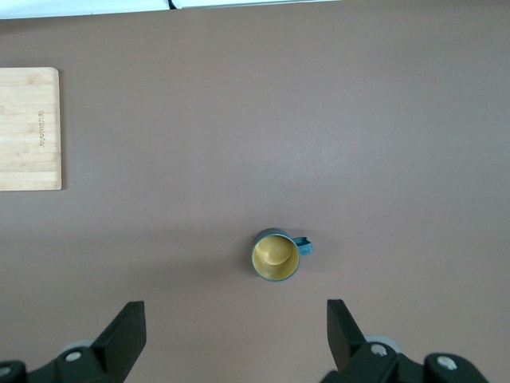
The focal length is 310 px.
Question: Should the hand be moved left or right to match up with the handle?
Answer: right

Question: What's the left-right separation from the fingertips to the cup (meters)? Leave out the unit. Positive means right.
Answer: +0.054

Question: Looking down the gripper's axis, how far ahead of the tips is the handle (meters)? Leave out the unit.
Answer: 0.390

